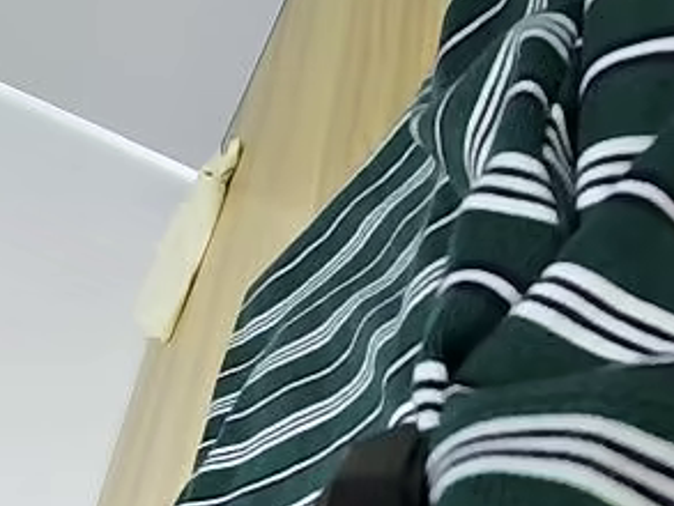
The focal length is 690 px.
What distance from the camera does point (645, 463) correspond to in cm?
6.1

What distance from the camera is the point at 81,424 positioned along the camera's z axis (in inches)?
28.47

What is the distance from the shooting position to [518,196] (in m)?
0.114

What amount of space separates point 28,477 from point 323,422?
0.561m

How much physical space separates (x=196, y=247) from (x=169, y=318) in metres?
0.070

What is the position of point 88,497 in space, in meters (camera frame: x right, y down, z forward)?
(-0.238, 0.237, 0.681)

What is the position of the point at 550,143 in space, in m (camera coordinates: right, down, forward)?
(0.037, -0.019, 0.120)

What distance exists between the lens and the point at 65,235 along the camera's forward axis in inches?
33.10

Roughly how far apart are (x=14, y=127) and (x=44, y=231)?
0.142m

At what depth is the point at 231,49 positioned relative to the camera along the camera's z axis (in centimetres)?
85.2

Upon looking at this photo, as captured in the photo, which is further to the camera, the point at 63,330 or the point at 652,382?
the point at 63,330

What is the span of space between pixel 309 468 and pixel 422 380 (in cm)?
12.1

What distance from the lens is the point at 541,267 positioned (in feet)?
0.346

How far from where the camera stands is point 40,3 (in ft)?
2.796

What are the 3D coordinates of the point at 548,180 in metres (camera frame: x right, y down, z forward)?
(0.035, -0.012, 0.115)

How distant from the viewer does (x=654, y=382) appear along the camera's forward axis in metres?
0.071

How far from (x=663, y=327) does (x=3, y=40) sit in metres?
0.941

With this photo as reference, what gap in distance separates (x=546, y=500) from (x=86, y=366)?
76.0 cm

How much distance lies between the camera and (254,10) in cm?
81.3

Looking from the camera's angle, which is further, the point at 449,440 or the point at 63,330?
the point at 63,330
